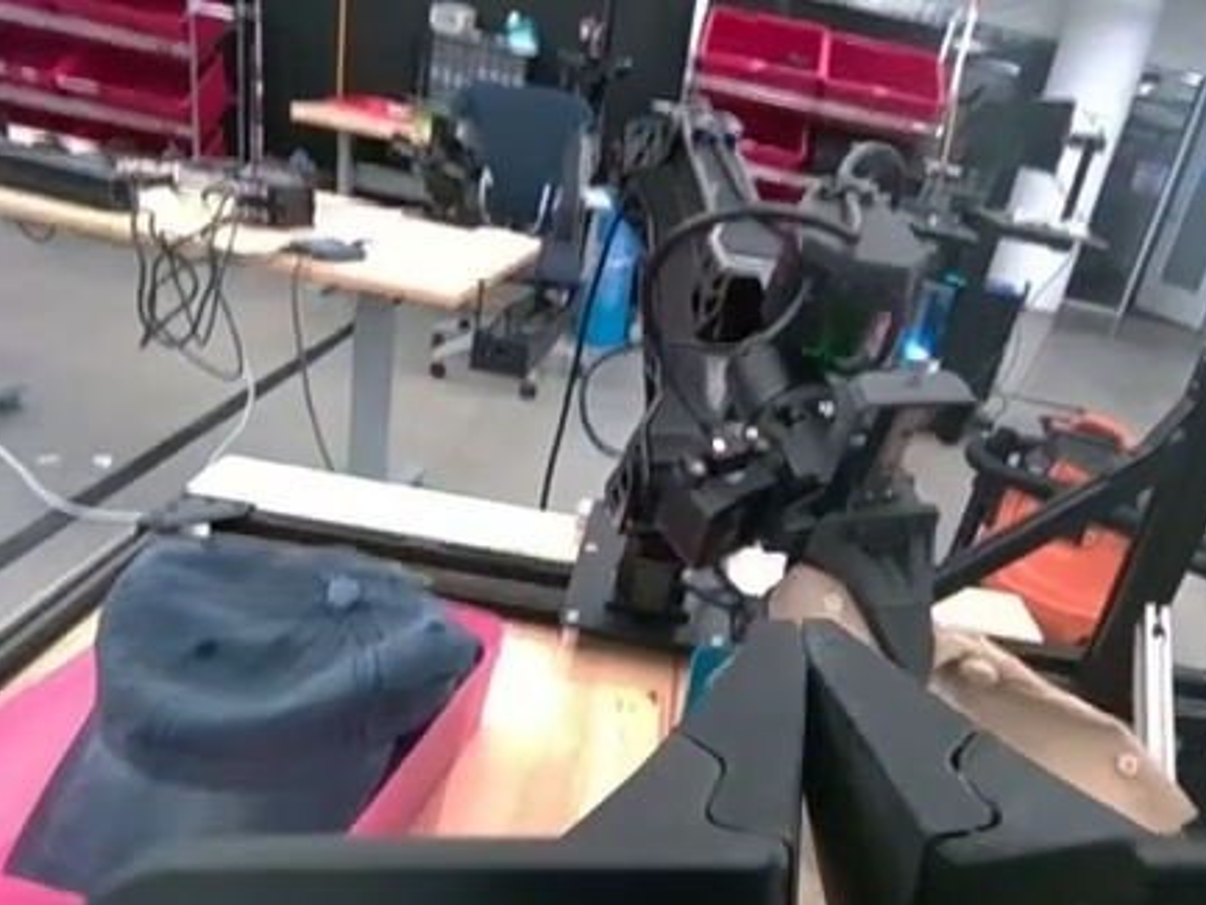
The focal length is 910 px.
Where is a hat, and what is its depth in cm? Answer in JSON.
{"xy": [282, 655], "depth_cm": 46.1}
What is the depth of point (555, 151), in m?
3.384
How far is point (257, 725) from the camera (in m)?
0.404
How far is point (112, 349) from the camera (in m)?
3.255
